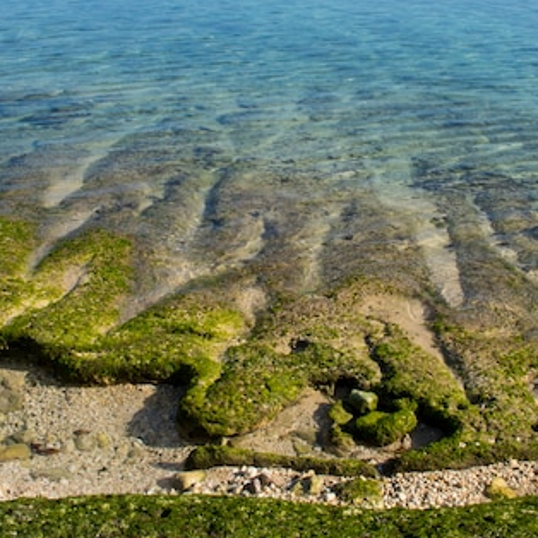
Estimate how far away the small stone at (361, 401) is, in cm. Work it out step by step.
Edges: (345, 401), (378, 401)
Real span ≈ 30.0 cm
Span in pixels = 378 − 345 = 33 px
Focal length ≈ 790 px
Depth = focal length × real span / span in pixels = 790 × 30.0 / 33 = 718.2 cm
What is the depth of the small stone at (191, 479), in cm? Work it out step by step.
Edges: (172, 482), (204, 480)
Real span ≈ 25.6 cm
Span in pixels = √((204 − 172)² + (482 − 480)²) = 32 px
Depth = focal length × real span / span in pixels = 790 × 25.6 / 32 = 632.0 cm
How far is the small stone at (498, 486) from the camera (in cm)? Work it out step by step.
Edges: (483, 491), (515, 491)
Real span ≈ 24.3 cm
Span in pixels = 515 − 483 = 32 px
Depth = focal length × real span / span in pixels = 790 × 24.3 / 32 = 599.9 cm
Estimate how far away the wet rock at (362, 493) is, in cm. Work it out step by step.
Edges: (335, 491), (382, 491)
Real span ≈ 35.1 cm
Span in pixels = 382 − 335 = 47 px
Depth = focal length × real span / span in pixels = 790 × 35.1 / 47 = 590.0 cm
